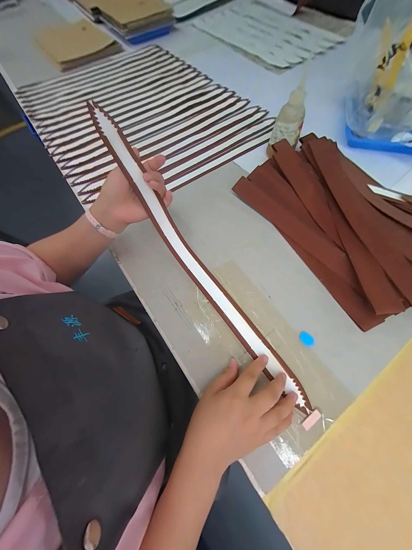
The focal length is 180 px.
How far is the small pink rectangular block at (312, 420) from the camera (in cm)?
24.8
